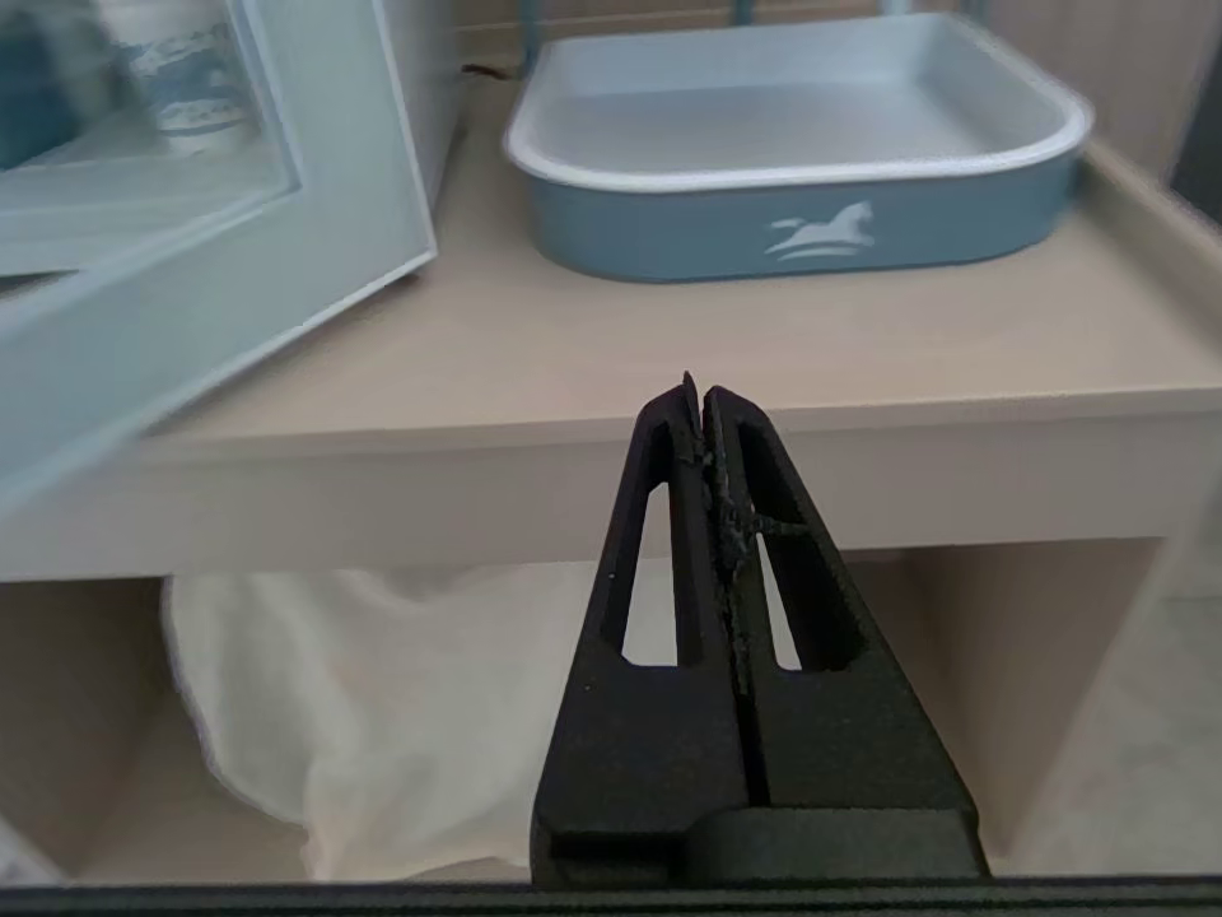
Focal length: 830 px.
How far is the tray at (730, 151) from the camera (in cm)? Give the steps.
True size ≈ 31.3 cm
Edge pixels: (516, 166), (1091, 128)
Size in pixels = sqrt((1091 - 516)^2 + (166 - 128)^2) = 576 px
Depth = focal length * true size / size in pixels = 830 * 31.3 / 576 = 45.1 cm
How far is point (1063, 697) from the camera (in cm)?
56.6
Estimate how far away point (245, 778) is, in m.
0.710
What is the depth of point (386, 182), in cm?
43.7
